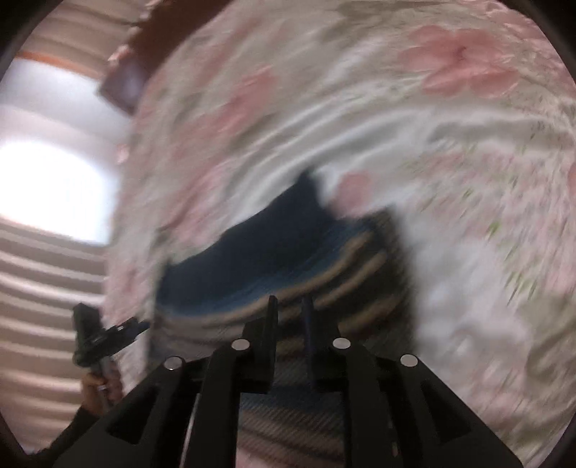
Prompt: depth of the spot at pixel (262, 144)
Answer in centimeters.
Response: About 26.0 centimeters from the camera.

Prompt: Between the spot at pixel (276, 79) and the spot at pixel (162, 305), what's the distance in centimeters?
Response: 48.6 centimeters or so.

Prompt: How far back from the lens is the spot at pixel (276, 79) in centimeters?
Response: Its depth is about 28.9 centimeters.

